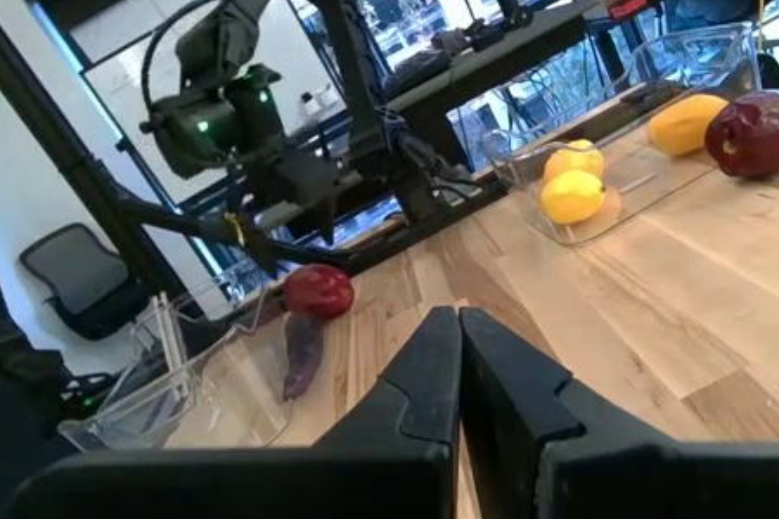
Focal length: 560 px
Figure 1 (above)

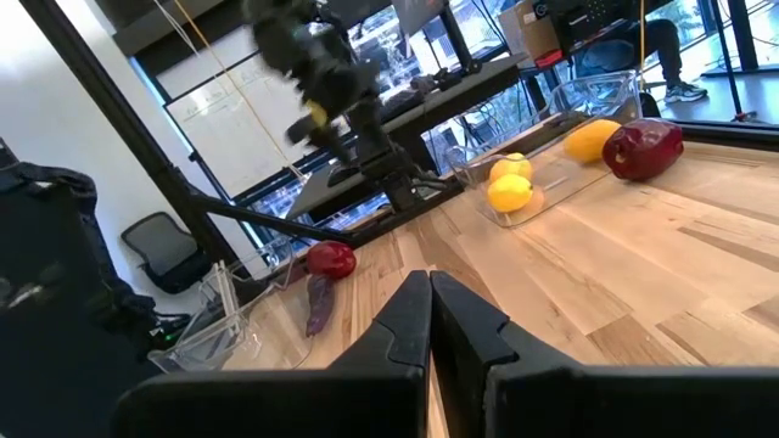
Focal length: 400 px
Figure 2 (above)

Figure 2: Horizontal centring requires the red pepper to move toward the left.
